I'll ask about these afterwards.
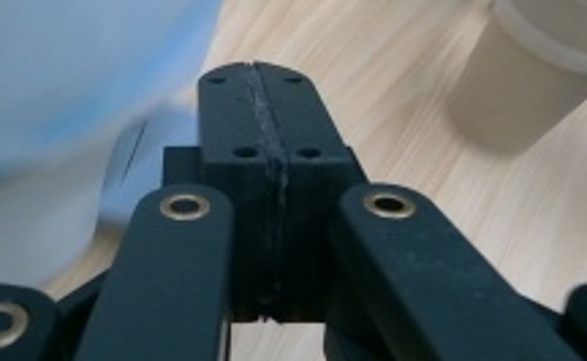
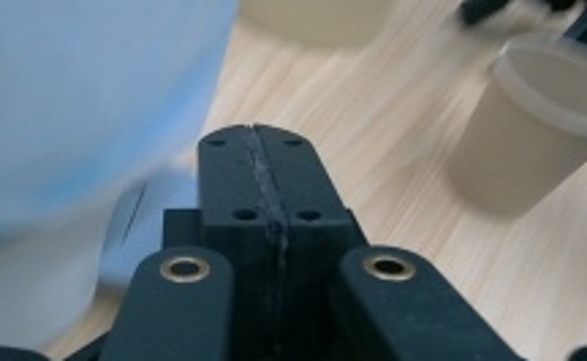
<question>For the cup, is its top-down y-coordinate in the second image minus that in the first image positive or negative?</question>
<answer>Positive</answer>
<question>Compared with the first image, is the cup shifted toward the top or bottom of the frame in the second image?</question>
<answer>Bottom</answer>
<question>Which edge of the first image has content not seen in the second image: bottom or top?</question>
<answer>Bottom</answer>
